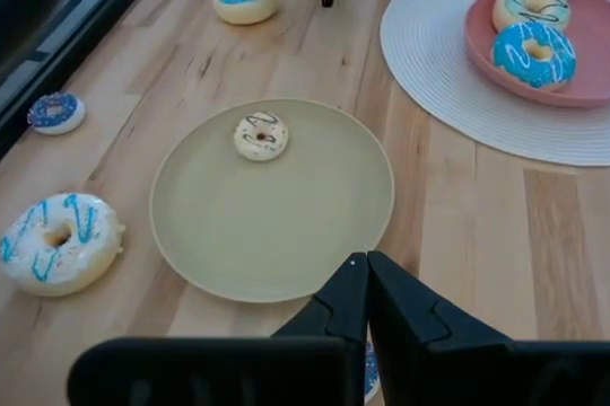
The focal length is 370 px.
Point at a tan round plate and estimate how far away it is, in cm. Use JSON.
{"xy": [232, 214], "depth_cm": 30.6}
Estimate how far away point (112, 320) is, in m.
0.267
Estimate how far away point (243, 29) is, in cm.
45.1
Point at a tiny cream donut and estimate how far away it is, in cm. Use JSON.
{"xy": [261, 135], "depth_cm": 33.1}
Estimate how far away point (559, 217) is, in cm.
31.0
